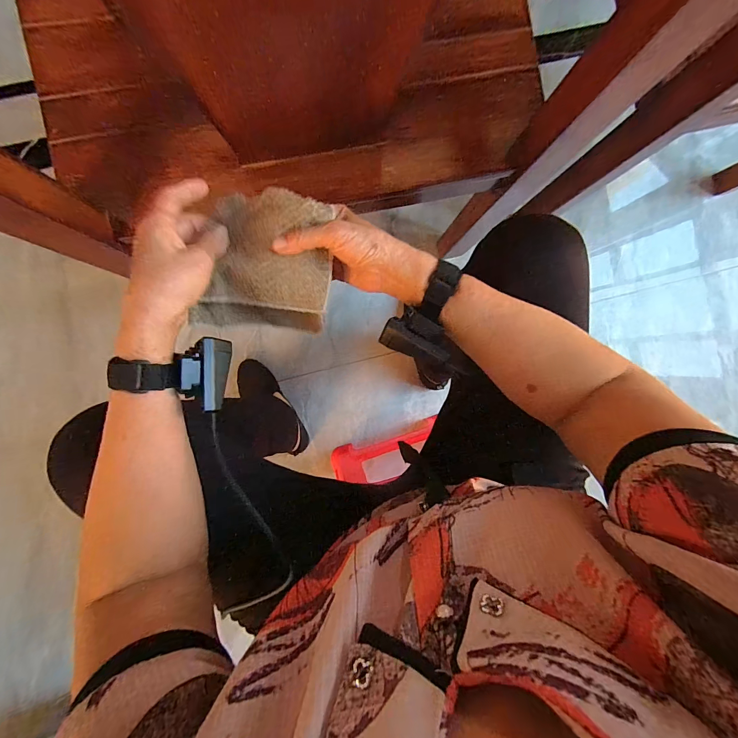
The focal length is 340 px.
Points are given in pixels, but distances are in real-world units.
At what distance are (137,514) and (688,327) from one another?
1.237 meters

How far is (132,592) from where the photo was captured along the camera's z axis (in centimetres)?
27.1

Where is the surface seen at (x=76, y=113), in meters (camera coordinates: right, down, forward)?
(-0.363, -0.317, 0.428)

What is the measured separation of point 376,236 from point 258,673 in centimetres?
33.3

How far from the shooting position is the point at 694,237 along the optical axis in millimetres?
891

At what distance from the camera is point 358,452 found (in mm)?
819

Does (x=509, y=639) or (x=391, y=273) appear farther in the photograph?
(x=391, y=273)

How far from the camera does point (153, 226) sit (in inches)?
11.80

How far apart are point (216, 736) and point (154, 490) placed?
0.596ft

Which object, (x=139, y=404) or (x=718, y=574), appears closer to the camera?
(x=718, y=574)

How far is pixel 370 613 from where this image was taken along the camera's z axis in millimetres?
217

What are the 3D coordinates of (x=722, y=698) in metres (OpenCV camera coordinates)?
(0.134, 0.124, 0.130)

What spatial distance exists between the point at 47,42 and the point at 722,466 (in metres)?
0.764

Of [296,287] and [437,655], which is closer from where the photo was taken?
[437,655]

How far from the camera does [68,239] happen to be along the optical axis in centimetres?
38.0

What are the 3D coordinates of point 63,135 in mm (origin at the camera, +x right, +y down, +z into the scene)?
(-370, -283, 418)

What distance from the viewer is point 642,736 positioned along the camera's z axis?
121 mm

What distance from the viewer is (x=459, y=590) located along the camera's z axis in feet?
0.716

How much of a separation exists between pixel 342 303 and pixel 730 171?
1040 millimetres

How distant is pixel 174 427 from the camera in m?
0.310

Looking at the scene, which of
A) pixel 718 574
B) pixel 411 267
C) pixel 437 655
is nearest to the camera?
pixel 718 574

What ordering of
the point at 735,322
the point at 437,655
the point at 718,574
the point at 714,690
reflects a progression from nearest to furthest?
the point at 714,690
the point at 718,574
the point at 437,655
the point at 735,322

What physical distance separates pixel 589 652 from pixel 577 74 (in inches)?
17.97
